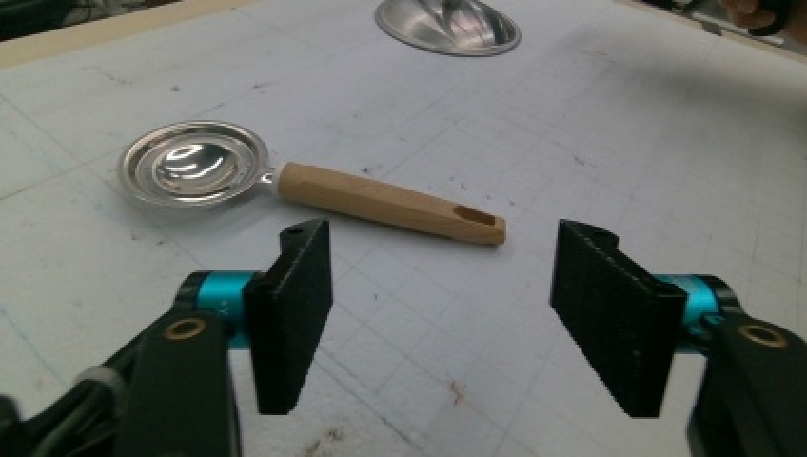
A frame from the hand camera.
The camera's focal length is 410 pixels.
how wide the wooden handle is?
2.0 centimeters.
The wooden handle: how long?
11.8 centimeters.
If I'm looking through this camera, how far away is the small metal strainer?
21.6 centimeters.
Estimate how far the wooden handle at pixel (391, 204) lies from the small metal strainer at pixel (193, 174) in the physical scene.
10.6 centimeters.
